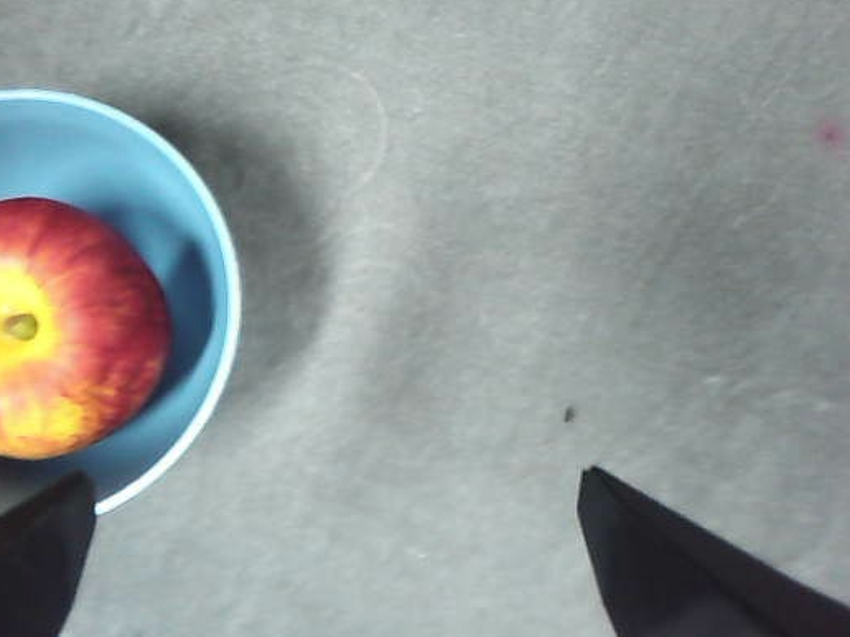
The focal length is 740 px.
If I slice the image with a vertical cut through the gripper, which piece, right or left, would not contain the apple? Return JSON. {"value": "right"}
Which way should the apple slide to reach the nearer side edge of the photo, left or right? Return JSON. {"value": "left"}
